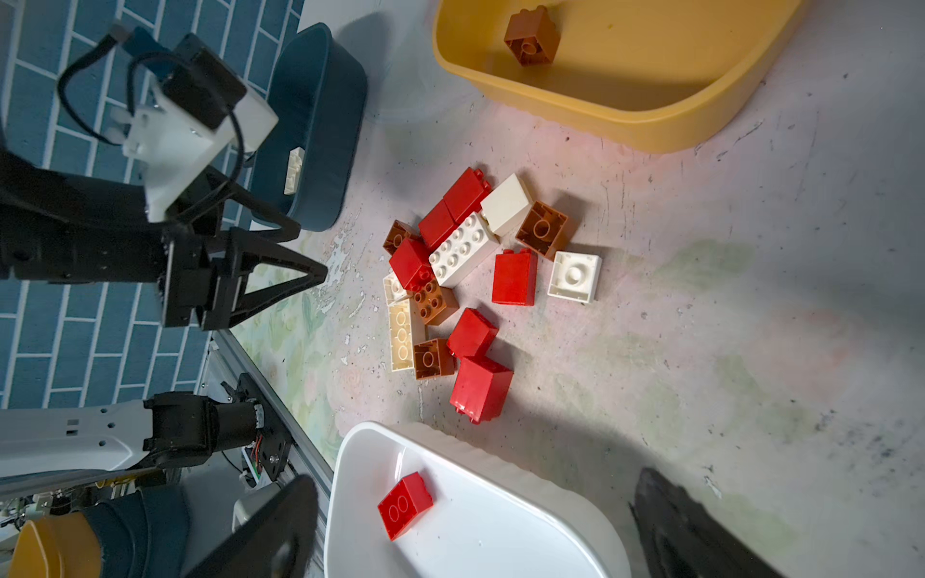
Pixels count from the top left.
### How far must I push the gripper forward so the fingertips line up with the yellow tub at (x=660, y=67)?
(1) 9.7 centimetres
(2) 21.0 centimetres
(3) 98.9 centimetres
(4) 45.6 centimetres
2

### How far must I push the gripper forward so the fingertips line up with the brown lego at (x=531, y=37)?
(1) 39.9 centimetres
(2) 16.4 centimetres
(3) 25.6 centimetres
3

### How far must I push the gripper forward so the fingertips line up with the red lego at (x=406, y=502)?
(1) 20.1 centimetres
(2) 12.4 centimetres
2

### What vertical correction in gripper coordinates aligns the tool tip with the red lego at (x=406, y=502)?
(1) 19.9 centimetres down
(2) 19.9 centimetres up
1

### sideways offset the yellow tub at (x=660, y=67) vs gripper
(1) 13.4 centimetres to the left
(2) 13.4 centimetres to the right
2

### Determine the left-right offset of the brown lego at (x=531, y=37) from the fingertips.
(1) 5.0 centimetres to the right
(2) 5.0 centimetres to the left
1

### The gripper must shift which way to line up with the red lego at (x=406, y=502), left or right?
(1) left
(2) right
1

